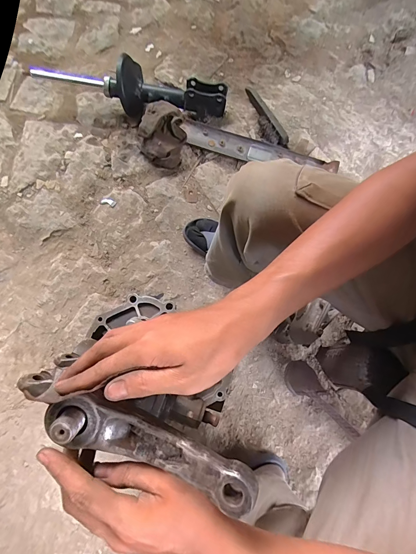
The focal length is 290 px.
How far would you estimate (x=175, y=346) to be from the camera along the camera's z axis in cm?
22.0

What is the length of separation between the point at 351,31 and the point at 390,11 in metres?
0.144

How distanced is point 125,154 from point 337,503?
937 millimetres

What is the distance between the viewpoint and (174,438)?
23.5 centimetres

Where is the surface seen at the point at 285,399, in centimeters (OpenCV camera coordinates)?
(19.7, 31.1, 73.8)

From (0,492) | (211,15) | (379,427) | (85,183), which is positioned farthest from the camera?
(211,15)

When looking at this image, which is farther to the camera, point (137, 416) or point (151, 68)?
point (151, 68)

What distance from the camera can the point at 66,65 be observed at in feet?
3.324

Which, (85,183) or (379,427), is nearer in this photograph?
(379,427)

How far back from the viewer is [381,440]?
370mm

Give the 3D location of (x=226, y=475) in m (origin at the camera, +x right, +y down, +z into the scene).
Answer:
(0.014, 0.147, 0.216)

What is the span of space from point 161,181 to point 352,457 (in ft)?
2.566

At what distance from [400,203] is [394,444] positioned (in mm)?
293

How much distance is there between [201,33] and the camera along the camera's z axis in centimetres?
100.7

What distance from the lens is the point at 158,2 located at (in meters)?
1.020

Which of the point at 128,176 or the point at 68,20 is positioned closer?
the point at 128,176

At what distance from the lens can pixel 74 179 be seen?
0.895 metres

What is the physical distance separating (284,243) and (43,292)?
0.714 m

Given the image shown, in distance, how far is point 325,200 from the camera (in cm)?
31.9

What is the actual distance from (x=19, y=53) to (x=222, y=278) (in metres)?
1.065

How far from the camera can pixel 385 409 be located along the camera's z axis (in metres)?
0.391

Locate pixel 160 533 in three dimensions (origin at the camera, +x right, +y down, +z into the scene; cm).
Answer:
(-3.6, 19.2, 21.8)

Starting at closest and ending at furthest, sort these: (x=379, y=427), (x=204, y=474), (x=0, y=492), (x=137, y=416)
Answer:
1. (x=204, y=474)
2. (x=137, y=416)
3. (x=379, y=427)
4. (x=0, y=492)
